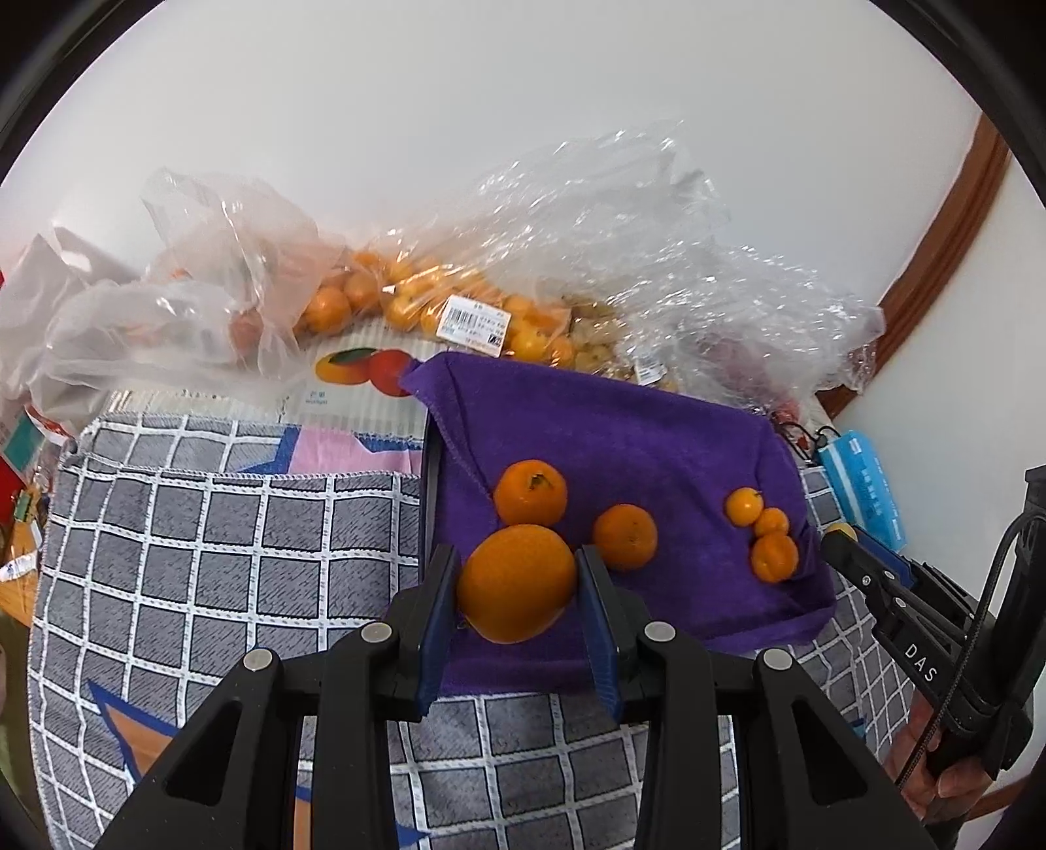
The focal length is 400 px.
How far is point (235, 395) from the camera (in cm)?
23.6
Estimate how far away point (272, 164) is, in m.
0.24
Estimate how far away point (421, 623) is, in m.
0.08
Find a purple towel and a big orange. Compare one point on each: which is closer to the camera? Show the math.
Purple towel: pixel (673, 456), depth ≈ 31.7 cm
Big orange: pixel (517, 582), depth ≈ 10.1 cm
Depths: 10.1 < 31.7
Closer to the camera: big orange
